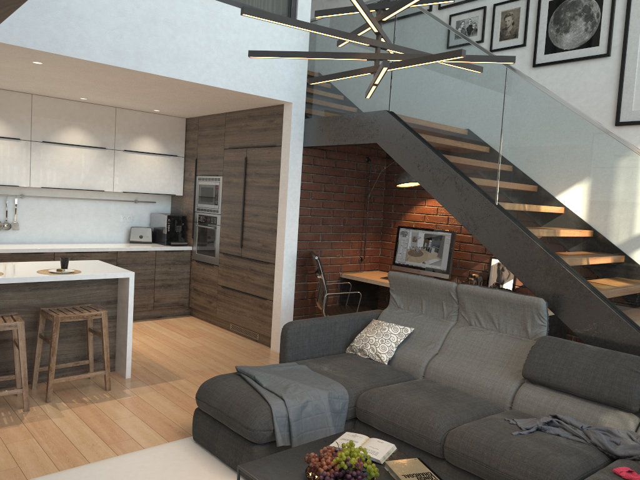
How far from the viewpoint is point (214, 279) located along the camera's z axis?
6.28m

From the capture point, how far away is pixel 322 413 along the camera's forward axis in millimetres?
3039

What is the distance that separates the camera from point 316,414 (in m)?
3.03

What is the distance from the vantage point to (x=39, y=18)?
147 inches

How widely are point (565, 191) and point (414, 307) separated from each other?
1.37m

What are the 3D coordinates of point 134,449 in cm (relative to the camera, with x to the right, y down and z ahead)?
(-108, 121, 321)

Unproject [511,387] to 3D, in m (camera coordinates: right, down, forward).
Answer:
(1.13, 0.87, 3.28)

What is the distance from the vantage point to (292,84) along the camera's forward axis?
520cm

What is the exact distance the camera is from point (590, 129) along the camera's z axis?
3367 mm

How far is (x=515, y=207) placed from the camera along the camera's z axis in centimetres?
374

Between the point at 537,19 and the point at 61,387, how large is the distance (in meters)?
4.90

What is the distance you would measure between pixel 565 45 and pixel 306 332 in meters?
3.21

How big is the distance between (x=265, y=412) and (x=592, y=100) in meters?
3.58

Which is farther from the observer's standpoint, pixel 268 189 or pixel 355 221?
pixel 355 221

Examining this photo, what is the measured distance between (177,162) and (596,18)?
4.65 metres

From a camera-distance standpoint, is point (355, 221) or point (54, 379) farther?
point (355, 221)

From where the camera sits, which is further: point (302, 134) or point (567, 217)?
point (302, 134)

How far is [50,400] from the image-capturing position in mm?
3820

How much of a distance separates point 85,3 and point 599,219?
3.73 metres

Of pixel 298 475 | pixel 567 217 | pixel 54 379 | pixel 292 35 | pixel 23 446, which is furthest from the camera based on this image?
pixel 292 35

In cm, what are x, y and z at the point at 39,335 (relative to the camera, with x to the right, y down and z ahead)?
(-203, 69, 401)

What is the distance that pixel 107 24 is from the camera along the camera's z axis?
4045 millimetres

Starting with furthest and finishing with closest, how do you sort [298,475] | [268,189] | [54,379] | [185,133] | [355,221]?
1. [185,133]
2. [355,221]
3. [268,189]
4. [54,379]
5. [298,475]
